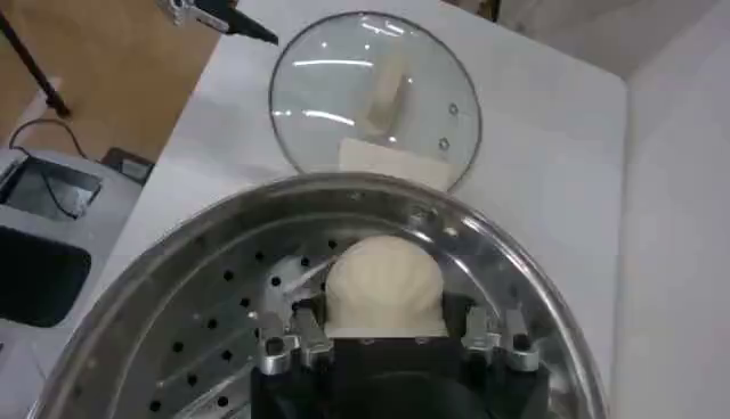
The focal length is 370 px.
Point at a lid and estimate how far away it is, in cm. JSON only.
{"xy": [358, 77], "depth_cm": 49.2}
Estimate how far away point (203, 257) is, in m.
0.248
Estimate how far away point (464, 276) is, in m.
0.278
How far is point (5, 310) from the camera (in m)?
0.707
